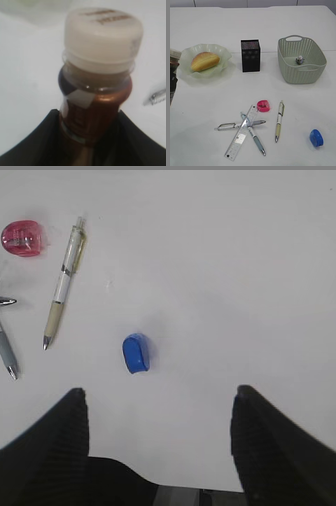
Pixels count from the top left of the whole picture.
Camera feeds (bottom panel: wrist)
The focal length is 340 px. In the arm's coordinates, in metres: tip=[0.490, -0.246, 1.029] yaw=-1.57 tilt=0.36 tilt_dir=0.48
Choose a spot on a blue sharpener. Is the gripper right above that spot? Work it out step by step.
Blue sharpener: pixel (136, 353)
Spot straight below the gripper: (192, 325)
Offset right in the image: about -0.053 m
Offset up in the image: about -0.026 m
Image right, in the arm's axes = (cos(yaw), sin(yaw)) = (cos(-1.57), sin(-1.57)) = (0.001, -1.000)
Image up, in the arm's axes = (-sin(yaw), cos(yaw)) = (1.000, 0.001)
Move = offset right * image right + offset up * image up = -0.053 * (0.001, -1.000) + (-0.026) * (1.000, 0.001) = (-0.026, 0.053) m
Target = tip + move = (0.490, -0.246) + (-0.026, 0.053) = (0.464, -0.193) m
Distance to move = sqrt((-0.026)^2 + 0.053^2) = 0.059 m
Lined up (within 0.02 m)? 0.059 >= 0.02, so no
